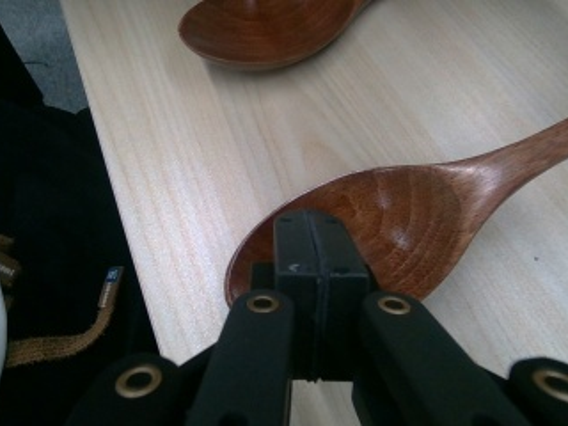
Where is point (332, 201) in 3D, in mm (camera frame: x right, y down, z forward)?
(12, -3, 97)

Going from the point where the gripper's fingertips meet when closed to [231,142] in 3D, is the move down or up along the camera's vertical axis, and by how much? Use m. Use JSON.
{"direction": "up", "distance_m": 0.031}

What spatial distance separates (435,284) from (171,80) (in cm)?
12.0

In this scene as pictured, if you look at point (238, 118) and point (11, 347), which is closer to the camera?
point (238, 118)

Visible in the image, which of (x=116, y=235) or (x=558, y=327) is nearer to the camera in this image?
(x=558, y=327)

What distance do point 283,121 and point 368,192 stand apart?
0.181 feet

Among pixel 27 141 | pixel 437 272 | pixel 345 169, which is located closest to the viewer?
pixel 437 272

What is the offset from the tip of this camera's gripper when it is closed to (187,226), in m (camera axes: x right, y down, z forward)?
(-0.035, -0.002, 0.012)

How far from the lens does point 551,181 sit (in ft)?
0.395

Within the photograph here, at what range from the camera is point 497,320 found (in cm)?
10.6

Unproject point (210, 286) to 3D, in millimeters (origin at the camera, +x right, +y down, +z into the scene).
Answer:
(-23, 22, 117)

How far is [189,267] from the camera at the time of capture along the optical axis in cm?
11.9

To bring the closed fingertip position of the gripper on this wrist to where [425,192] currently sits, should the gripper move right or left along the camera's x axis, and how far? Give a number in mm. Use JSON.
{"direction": "right", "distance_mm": 33}

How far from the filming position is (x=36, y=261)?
19.2 centimetres

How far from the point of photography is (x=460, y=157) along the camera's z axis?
0.126 m

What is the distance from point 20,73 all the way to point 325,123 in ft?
1.121

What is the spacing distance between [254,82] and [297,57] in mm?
19

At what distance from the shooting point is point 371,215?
9.3 centimetres

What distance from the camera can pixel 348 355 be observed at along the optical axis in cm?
7.2

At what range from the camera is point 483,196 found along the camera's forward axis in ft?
0.322

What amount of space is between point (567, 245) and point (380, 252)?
6.1 cm

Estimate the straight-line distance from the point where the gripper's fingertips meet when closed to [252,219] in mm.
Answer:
18

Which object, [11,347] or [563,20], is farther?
[11,347]

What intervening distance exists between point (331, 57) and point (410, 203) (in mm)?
79

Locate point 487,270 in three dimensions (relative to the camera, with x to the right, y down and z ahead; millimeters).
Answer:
(57, 16, 112)

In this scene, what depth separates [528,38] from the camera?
0.465 ft

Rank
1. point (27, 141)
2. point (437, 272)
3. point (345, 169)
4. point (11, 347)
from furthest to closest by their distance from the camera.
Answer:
point (27, 141)
point (11, 347)
point (345, 169)
point (437, 272)
